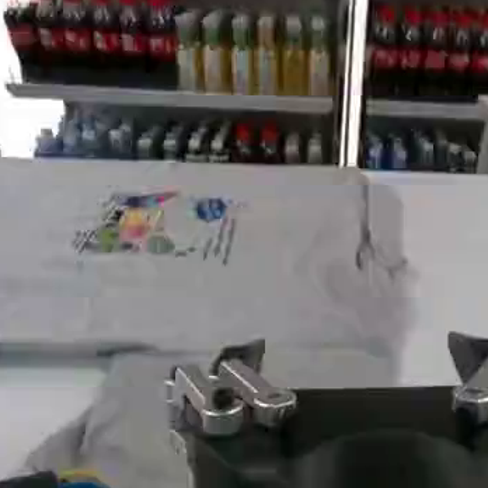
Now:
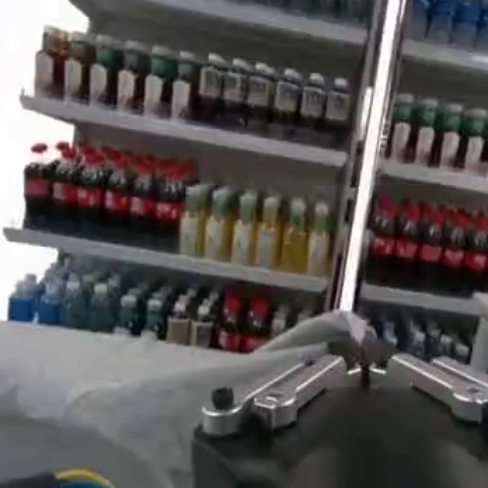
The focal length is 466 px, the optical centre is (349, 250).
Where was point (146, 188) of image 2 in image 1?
[134, 23]
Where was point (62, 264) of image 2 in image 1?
[72, 115]
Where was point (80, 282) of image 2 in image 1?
[95, 131]
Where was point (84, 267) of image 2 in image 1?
[94, 115]
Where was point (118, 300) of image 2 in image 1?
[135, 144]
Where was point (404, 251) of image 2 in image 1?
[408, 61]
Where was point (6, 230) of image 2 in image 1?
[8, 86]
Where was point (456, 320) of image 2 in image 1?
[463, 127]
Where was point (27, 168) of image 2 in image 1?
[6, 15]
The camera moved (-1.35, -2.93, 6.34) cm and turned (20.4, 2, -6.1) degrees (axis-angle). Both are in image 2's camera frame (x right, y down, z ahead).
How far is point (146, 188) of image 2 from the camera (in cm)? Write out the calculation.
Same point in image 1: (134, 23)
Lens distortion: small
With the camera's turn undone = (134, 23) rotated by (-20.4, -2, 6.1) degrees = (153, 183)
Parallax in x = 153 - 146 = 7 px, too small to triangulate
Estimated depth ≈ 128.1 cm
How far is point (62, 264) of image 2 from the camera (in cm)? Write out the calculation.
Same point in image 1: (72, 115)
Lens distortion: small
With the camera's turn undone = (72, 115) rotated by (-20.4, -2, 6.1) degrees = (70, 255)
Parallax in y = 255 - 264 = -9 px, too small to triangulate
Estimated depth ≈ 152.2 cm
